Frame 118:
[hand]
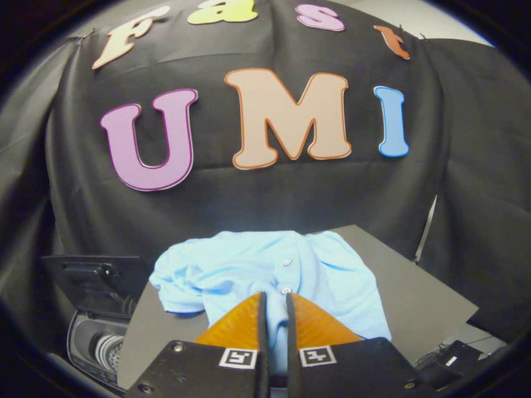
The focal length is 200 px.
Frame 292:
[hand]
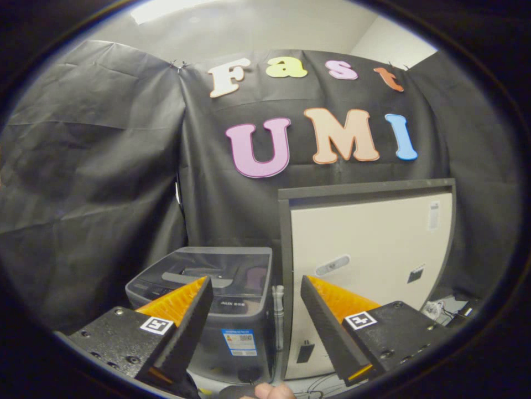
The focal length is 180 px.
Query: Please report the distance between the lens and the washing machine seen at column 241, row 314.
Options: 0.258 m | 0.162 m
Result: 0.258 m
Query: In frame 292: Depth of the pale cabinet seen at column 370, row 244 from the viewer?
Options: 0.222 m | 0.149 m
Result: 0.222 m
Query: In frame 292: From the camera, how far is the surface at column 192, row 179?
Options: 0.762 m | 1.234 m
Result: 0.762 m
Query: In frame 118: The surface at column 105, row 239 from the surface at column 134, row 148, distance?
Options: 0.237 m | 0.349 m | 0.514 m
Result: 0.349 m
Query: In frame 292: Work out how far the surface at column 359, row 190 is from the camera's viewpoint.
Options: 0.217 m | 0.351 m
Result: 0.217 m
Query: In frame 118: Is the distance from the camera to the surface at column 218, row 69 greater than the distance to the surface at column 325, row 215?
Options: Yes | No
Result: No
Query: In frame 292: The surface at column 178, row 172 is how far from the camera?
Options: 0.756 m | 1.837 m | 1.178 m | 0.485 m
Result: 0.756 m
